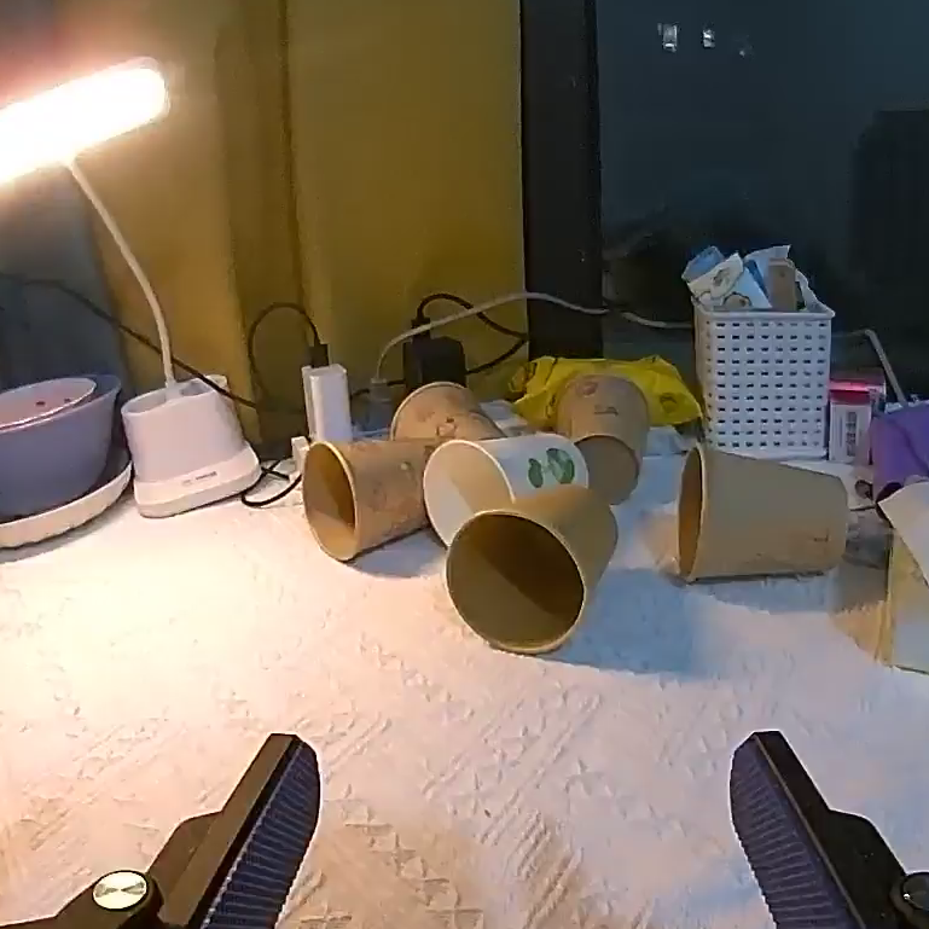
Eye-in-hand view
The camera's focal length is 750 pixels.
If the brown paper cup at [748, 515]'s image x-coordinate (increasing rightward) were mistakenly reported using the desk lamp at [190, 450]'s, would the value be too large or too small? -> too small
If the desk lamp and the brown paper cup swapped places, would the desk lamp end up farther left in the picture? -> no
